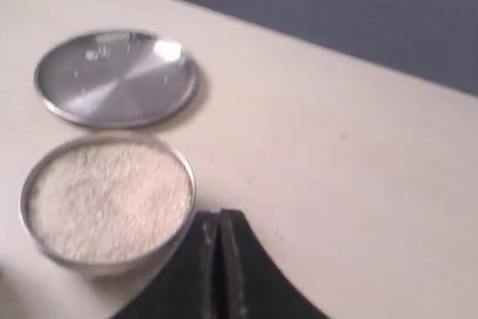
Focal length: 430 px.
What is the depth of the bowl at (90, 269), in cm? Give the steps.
True size ≈ 13.4 cm
Edges: (32, 240), (187, 162)
Size in the image = sqrt((187 - 32)^2 + (240 - 162)^2) = 174 px
Distance from the camera = focal length * true size / size in the image = 430 * 13.4 / 174 = 33.1 cm
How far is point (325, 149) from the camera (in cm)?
49.6
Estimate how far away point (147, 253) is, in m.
0.31
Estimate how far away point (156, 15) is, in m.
0.67
